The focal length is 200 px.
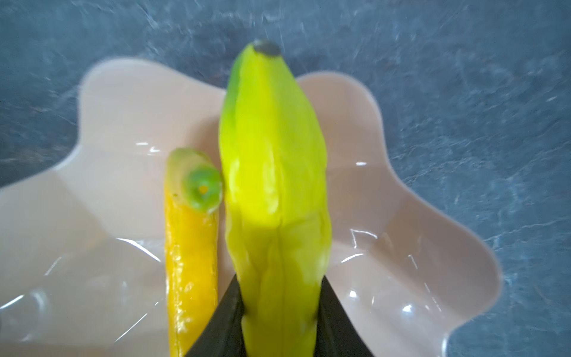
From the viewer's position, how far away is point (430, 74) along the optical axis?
15.0cm

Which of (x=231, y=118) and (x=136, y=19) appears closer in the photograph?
(x=231, y=118)

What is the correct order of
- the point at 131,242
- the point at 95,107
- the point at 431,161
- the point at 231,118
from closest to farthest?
1. the point at 231,118
2. the point at 95,107
3. the point at 131,242
4. the point at 431,161

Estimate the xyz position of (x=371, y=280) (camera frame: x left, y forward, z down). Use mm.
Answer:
(-59, 129, 66)

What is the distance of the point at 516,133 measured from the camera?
0.153m

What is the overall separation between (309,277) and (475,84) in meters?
0.188

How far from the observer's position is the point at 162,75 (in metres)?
0.087

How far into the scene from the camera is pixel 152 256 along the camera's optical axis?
136 mm

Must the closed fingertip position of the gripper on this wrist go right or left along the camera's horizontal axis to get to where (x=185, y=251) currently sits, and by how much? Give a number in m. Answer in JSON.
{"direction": "left", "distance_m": 0.049}

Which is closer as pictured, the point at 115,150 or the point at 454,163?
the point at 115,150

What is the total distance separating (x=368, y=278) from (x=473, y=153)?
0.122 metres

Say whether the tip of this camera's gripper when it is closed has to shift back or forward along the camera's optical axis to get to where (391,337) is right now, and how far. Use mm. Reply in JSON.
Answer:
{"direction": "forward", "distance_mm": 27}

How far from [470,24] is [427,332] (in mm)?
198

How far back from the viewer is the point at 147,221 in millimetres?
129

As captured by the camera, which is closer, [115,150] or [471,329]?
[115,150]

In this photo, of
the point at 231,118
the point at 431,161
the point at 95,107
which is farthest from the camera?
the point at 431,161

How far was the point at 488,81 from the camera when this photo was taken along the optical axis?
0.494ft

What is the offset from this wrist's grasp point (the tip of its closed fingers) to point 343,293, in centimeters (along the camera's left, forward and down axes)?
(-4.4, 4.3, 2.8)

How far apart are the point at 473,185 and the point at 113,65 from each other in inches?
9.22

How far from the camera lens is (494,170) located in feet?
0.505

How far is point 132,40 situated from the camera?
0.146 meters

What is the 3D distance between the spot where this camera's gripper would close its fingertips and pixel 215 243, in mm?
41

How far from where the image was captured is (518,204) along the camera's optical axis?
0.155 meters

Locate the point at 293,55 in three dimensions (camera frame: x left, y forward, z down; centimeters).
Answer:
(-0.9, 14.8, -7.9)

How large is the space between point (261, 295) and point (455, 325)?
10.7cm

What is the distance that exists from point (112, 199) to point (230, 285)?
0.316 ft

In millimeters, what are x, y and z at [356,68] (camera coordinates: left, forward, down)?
(-56, 149, -71)
